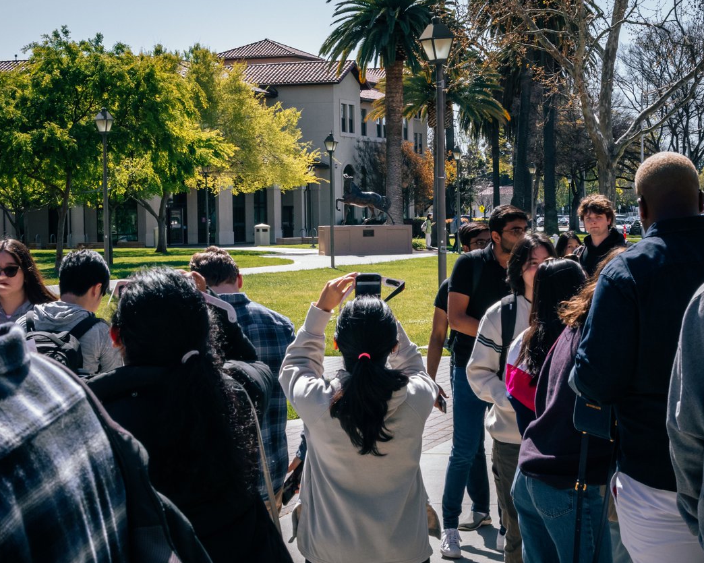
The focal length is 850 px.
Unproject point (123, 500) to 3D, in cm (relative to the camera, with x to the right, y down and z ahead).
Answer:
(-40, 38, 146)

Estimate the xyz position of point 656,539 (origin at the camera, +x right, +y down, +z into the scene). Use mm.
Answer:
(978, 828, 2715)

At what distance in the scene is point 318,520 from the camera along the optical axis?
3.15 meters

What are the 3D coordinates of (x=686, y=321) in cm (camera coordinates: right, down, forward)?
(88, 10, 222)

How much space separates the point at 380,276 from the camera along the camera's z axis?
350cm

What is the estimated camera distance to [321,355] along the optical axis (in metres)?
3.39

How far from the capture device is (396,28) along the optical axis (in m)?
41.9

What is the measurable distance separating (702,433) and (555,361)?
39.2 inches

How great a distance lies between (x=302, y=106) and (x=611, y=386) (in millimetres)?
62972

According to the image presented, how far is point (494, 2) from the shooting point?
16199 millimetres

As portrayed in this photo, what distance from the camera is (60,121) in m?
28.9

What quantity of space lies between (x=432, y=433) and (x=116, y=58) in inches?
992

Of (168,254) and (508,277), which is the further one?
(168,254)

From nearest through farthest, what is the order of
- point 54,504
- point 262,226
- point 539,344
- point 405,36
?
point 54,504 < point 539,344 < point 405,36 < point 262,226

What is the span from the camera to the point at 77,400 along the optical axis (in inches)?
55.6

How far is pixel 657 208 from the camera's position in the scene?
3029mm

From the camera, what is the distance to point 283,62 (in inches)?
2730

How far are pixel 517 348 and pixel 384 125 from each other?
68.0 meters

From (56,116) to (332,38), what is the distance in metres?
18.5

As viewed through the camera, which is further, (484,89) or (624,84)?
(484,89)

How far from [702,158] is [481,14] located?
1575 inches

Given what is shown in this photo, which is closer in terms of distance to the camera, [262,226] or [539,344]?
[539,344]

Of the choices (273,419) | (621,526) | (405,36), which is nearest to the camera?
(621,526)
